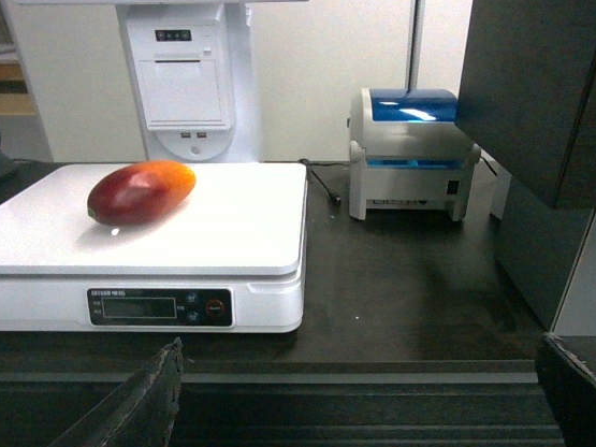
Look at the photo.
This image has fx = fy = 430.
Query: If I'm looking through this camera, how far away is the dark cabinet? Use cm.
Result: The estimated depth of the dark cabinet from the camera is 32.1cm.
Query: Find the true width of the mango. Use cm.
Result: Side to side, the width of the mango is about 6.4cm.
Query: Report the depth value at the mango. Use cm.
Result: The mango lies at roughly 42.0cm from the camera.
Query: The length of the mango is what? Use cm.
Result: At full length, the mango measures close to 11.1cm.
